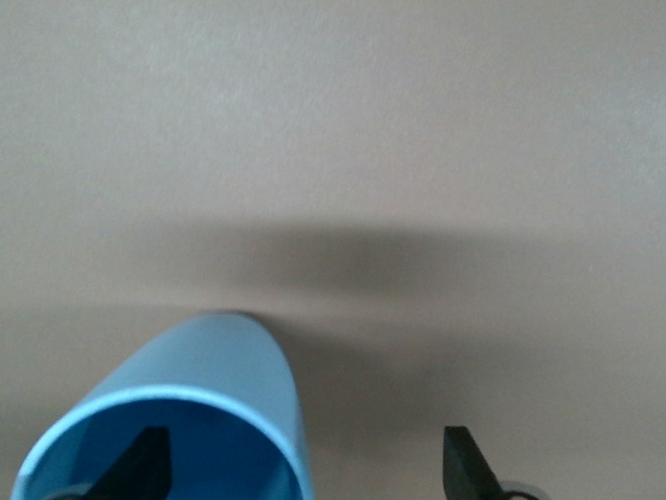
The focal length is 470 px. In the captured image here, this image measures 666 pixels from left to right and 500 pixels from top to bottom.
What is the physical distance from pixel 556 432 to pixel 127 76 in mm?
274

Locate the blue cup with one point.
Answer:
[175,430]

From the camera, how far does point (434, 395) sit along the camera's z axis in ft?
0.778

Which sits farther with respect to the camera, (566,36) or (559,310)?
(559,310)

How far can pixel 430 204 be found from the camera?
8.65 inches

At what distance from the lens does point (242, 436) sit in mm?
207

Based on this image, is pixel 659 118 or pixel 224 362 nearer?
pixel 224 362

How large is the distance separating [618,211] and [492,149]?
72 mm

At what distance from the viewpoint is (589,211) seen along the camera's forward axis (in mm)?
226

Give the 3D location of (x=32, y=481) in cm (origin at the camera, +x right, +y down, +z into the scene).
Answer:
(-7.8, 6.0, 11.9)

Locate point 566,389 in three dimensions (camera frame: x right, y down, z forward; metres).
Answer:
(0.123, 0.074, 0.243)

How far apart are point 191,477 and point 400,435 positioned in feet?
0.355

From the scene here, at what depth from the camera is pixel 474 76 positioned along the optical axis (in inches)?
8.29

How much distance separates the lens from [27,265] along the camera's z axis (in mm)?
210

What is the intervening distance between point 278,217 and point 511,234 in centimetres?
11.2

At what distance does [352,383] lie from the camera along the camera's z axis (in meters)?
0.232

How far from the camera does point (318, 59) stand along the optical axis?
0.670ft

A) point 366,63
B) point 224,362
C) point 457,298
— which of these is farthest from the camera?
point 457,298
